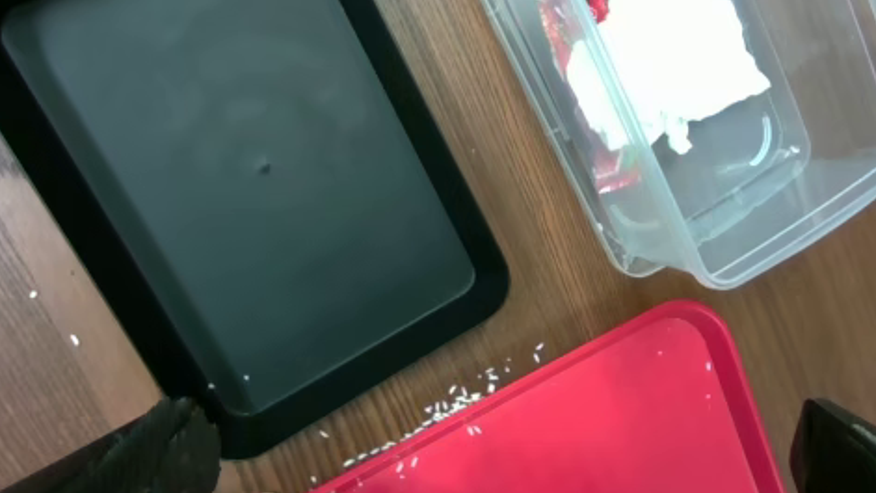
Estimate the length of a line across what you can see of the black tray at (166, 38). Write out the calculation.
Actual span ≈ 20.3 cm
Edge pixels: (65, 232), (391, 39)
Apparent span = √((391 − 65)² + (232 − 39)²) = 379 px
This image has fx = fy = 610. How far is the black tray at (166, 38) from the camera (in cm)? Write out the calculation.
Depth = focal length × actual span ÷ apparent span = 610 × 20.3 ÷ 379 = 32.7 cm
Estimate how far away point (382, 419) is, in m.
0.369
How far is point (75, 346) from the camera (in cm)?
31.6
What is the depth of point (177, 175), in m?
0.331
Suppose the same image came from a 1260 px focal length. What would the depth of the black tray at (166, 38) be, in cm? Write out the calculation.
Depth = focal length × actual span ÷ apparent span = 1260 × 20.3 ÷ 379 = 67.5 cm
